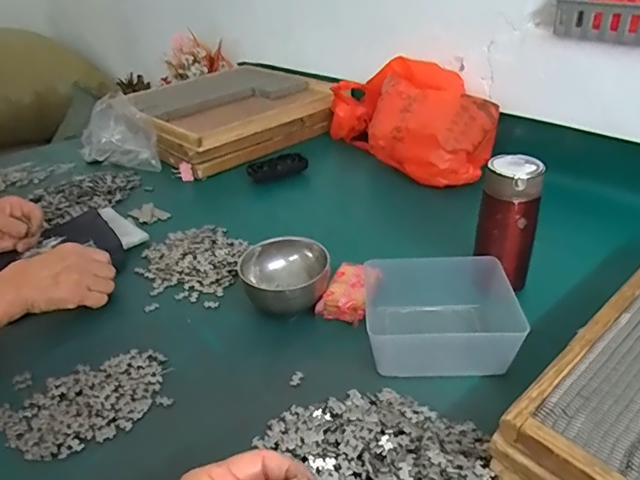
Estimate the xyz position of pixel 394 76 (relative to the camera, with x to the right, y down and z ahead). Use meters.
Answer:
(0.140, -0.308, 0.949)

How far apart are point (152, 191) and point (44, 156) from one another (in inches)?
14.07

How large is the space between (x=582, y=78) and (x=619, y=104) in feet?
0.219

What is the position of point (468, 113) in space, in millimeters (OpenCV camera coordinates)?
(241, -206, 816)

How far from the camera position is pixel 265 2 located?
1.383 meters

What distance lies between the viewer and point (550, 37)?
0.778 meters

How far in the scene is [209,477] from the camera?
1.016 ft

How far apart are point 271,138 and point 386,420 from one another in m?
0.697

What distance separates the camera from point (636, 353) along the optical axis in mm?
421

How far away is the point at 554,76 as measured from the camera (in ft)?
2.609

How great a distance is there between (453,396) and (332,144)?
2.144 feet

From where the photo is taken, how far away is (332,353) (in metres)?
0.564

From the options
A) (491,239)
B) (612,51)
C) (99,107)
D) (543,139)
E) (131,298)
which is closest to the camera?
(491,239)

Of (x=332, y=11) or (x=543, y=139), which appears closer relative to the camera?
(x=543, y=139)

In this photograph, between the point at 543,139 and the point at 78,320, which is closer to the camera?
the point at 78,320

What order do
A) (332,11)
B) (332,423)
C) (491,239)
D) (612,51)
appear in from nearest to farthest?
1. (332,423)
2. (491,239)
3. (612,51)
4. (332,11)

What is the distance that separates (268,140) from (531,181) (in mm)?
601

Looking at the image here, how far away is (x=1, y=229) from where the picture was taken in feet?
2.382

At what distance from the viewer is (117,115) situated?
39.96 inches

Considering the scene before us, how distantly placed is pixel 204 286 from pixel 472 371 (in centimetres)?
35.4

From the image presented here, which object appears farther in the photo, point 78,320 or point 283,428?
point 78,320

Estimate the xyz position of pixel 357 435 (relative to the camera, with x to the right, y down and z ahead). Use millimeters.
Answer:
(32, 170, 439)

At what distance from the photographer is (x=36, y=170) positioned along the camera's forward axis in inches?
41.44
